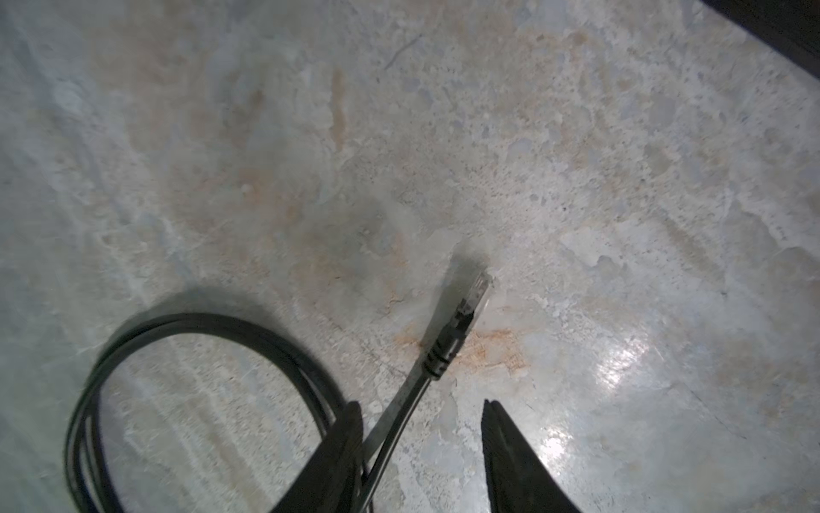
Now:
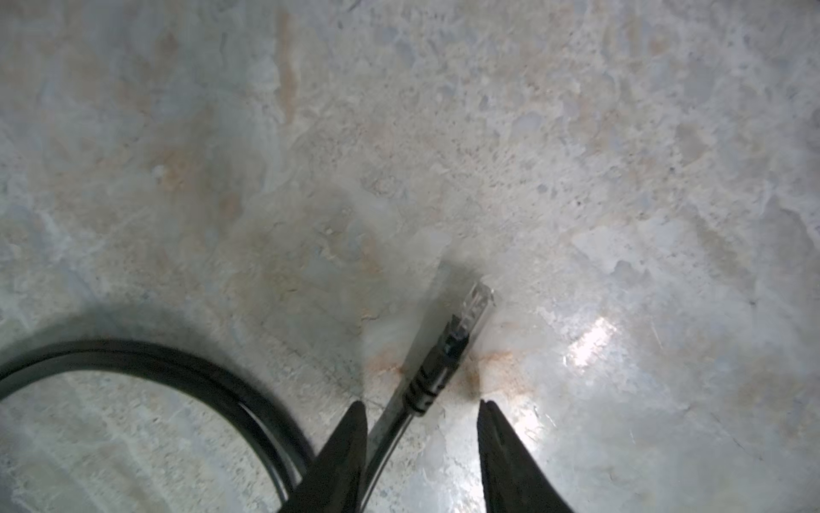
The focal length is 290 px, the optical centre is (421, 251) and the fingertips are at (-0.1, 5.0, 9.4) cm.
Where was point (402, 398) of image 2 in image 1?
[421, 367]
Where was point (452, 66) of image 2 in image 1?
[461, 106]
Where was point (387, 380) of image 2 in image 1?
[409, 352]
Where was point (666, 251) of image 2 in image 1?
[641, 248]
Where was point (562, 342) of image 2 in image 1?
[555, 323]
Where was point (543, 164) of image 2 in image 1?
[533, 178]
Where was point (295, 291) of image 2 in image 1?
[340, 278]
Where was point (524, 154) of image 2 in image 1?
[518, 171]
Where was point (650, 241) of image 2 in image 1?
[627, 239]
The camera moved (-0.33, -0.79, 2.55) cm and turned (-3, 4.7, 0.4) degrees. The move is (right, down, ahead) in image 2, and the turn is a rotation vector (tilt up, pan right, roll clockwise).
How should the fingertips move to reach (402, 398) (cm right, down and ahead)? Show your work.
Match in image 1: (421, 367)
Lens distortion: small
Without the rotation = (421, 367) rotated by (3, -4.7, -0.4) degrees = (398, 350)
Disparity in y = 350 - 398 = -48 px
Pixels from centre = 350 - 251 = 99 px
Depth = (focal length × move down - pixels from centre × move ahead) / disparity = (290 × (-0.79) - 99 × 2.55) / (-48) = (-229.1 - 252.45) / (-48) = -481.55 / (-48) = 10.0 cm
Right of the camera ≈ -0.7 cm
Down from the camera ≈ 4.8 cm
From the fingertips = (right, down, depth) - fingertips = (-0.7, 4.8, 10.0) - (-0.1, 5.0, 9.4) = (-0.6, -0.2, 0.6) cm
Between the fingers? maybe
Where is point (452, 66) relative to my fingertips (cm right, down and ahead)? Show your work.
Match in image 1: (461, 106)
Lens distortion: small, but non-square pixels can throw off triangulation
Estimated depth ≈ 8.7 cm
Right of the camera ≈ 0.9 cm
Down from the camera ≈ -5.2 cm
From the fingertips = (right, down, depth) - fingertips = (0.9, -5.2, 8.7) - (-0.1, 5.0, 9.4) = (1.0, -10.2, -0.7) cm
Between the fingers? no
